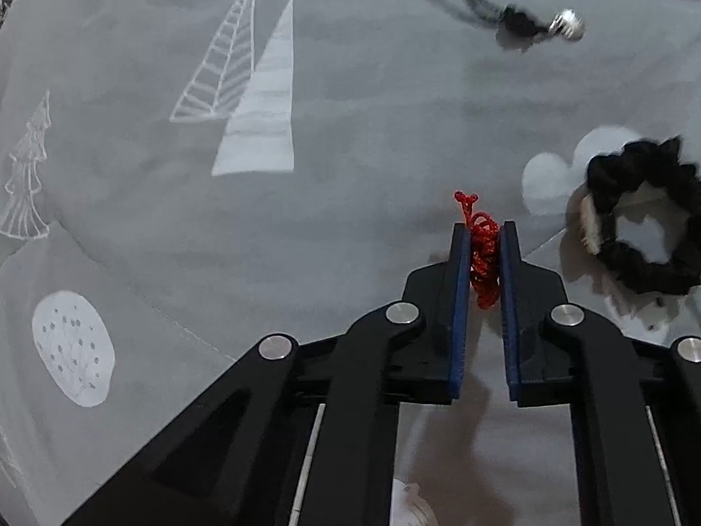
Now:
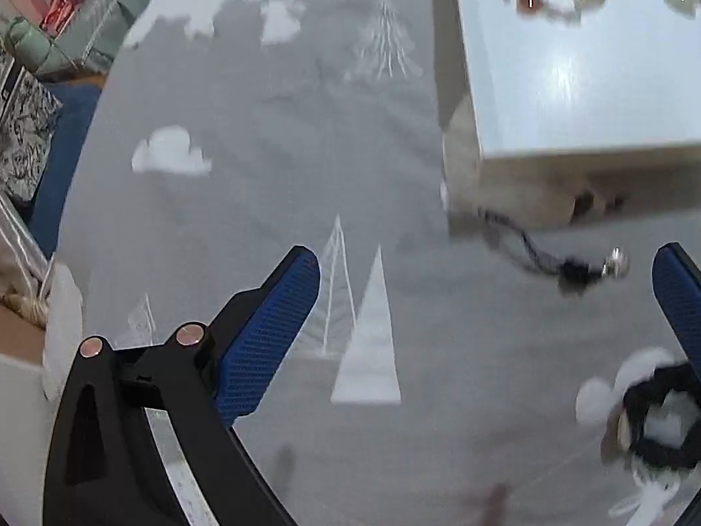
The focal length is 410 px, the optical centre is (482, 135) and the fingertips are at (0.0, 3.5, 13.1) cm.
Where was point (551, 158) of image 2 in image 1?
out of view
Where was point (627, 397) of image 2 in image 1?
[591, 173]
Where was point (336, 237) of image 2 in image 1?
out of view
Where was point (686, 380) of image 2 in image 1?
[666, 162]
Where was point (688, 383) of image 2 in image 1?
[670, 169]
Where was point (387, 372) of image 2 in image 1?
[282, 132]
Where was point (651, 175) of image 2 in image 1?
out of view
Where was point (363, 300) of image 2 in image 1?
[265, 49]
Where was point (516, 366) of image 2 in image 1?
[444, 124]
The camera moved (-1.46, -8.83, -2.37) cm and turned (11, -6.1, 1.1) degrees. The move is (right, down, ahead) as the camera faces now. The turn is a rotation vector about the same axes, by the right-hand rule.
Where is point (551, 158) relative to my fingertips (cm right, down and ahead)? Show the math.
Same point in image 1: out of view, so can't triangulate
Estimated depth ≈ 21.0 cm
Right of the camera = (x - centre x) · depth / focal length = (551 - 482) · 21.0 / 410 = 3.5 cm
Down from the camera = (y - centre y) · depth / focal length = (158 - 135) · 21.0 / 410 = 1.2 cm
From the fingertips = (right, down, depth) - fingertips = (3.5, 1.2, 21.0) - (0.0, 3.5, 13.1) = (3.5, -2.3, 7.9) cm
Would the fingertips close on that exact spot? no
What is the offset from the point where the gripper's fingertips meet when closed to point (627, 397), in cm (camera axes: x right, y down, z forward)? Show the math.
Same point in image 1: (591, 173)
Lens distortion: too large to triangulate
Estimated depth ≈ 16.1 cm
Right of the camera ≈ 7.1 cm
Down from the camera ≈ 12.7 cm
From the fingertips = (right, down, depth) - fingertips = (7.1, 12.7, 16.1) - (0.0, 3.5, 13.1) = (7.1, 9.2, 3.0) cm
Would the fingertips close on that exact spot? no
